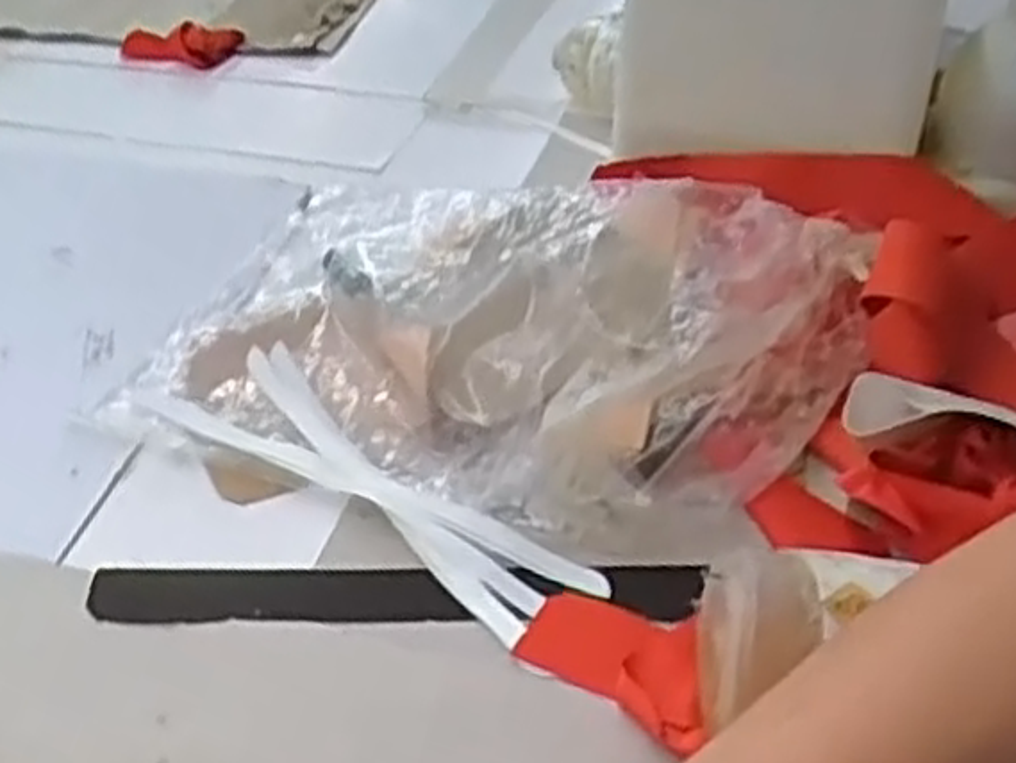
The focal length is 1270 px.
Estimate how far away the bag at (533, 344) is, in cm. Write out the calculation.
Edges: (180, 324), (842, 393)
Real size ~ 30.2 cm
Apparent size = sqrt((842 - 180)**2 + (393 - 324)**2) = 666 px
Distance = focal length * real size / apparent size = 1270 * 30.2 / 666 = 57.6 cm
